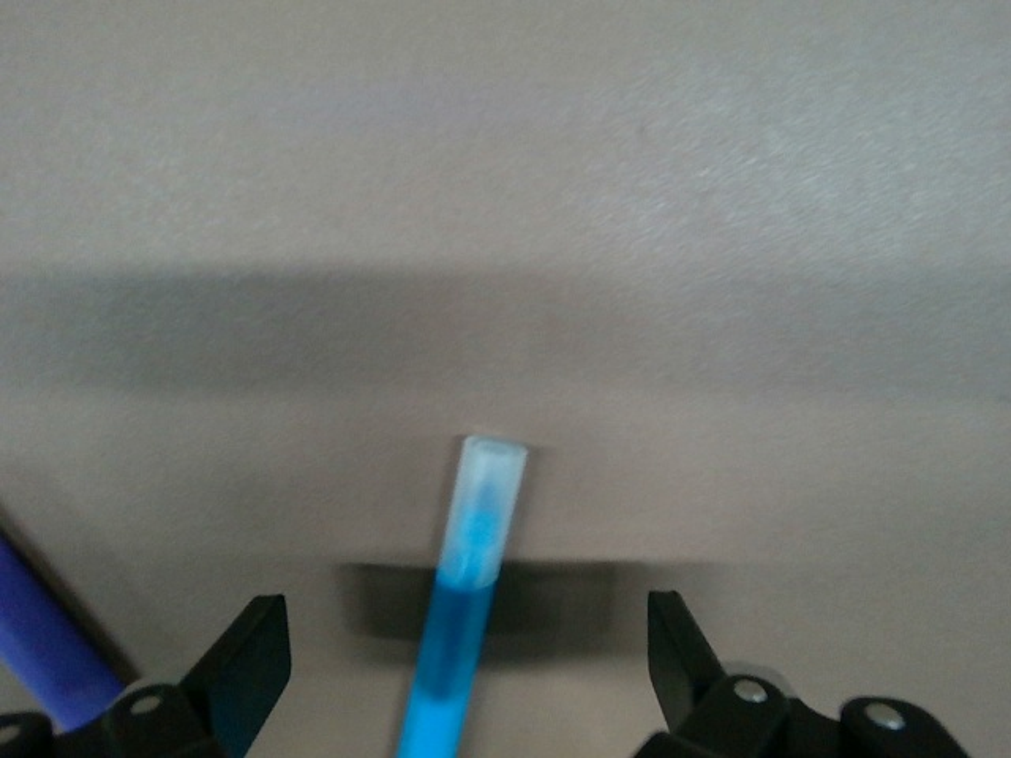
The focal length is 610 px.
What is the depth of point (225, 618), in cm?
16.4
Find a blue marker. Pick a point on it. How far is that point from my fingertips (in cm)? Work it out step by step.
Where the fingertips would meet: at (468, 604), depth ≈ 16.4 cm
Blue marker: at (490, 472), depth ≈ 14.9 cm
Ahead = object depth − fingertip depth = 14.9 − 16.4 = -1.5 cm
Right of the fingertips ≈ 0.6 cm
Down from the fingertips ≈ -3.7 cm
Total distance = √(ahead² + right² + down²) = √((-1.5)² + 0.6² + (-3.7)²) = 4.0 cm
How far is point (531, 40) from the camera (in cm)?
13.3
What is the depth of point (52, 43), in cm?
13.5
